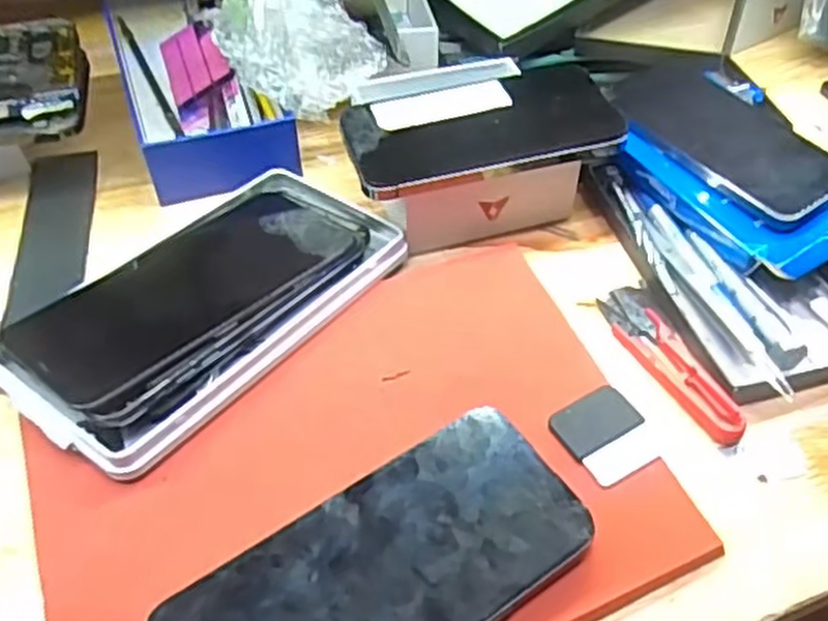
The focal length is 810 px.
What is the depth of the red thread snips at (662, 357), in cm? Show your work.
Edges: (609, 291), (735, 446)
Physical size across the view: about 10.0 cm
Size in the image = sqrt((735 - 609)^2 + (446 - 291)^2) = 200 px
Distance = focal length * physical size / size in the image = 810 * 10.0 / 200 = 40.5 cm
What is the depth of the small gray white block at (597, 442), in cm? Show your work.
Edges: (581, 397), (628, 476)
Physical size across the view: about 4.1 cm
Size in the image = sqrt((628 - 581)^2 + (476 - 397)^2) = 92 px
Distance = focal length * physical size / size in the image = 810 * 4.1 / 92 = 36.1 cm
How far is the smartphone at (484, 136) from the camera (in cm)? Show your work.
Edges: (348, 154), (607, 99)
Physical size across the view: about 14.5 cm
Size in the image = sqrt((607 - 348)^2 + (154 - 99)^2) = 265 px
Distance = focal length * physical size / size in the image = 810 * 14.5 / 265 = 44.3 cm
